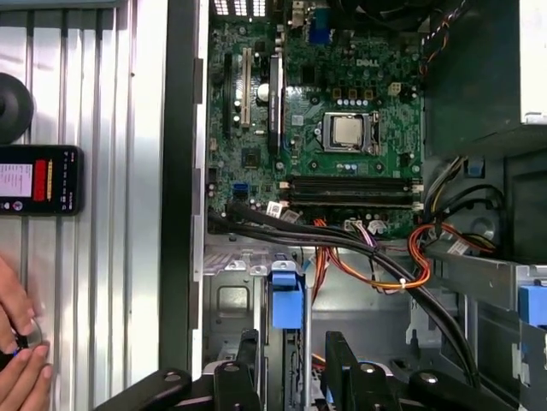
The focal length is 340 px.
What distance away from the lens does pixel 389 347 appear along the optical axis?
397 millimetres

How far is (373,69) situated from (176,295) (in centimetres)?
32.9

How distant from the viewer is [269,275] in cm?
24.4

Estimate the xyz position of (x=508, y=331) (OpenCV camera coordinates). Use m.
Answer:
(0.217, 0.113, 0.310)

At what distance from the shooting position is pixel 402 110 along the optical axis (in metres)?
0.389

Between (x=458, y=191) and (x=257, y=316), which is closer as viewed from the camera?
(x=257, y=316)

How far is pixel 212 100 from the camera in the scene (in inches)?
15.03

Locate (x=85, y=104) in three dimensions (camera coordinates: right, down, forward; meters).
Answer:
(-0.220, -0.123, 0.392)

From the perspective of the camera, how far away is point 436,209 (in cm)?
38.4

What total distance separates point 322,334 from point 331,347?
280mm

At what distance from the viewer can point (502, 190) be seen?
1.309ft

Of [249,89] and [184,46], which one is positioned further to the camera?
[249,89]

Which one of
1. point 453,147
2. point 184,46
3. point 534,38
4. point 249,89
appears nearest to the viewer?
point 184,46

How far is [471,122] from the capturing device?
12.19 inches

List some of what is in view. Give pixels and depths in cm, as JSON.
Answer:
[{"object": "phone", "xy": [38, 177], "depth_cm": 37.4}, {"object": "blue carrier", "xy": [286, 300], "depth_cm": 23.8}]

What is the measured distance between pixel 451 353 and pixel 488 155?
0.705 feet

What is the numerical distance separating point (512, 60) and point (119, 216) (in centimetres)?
40.6

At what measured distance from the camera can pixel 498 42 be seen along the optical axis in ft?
0.896
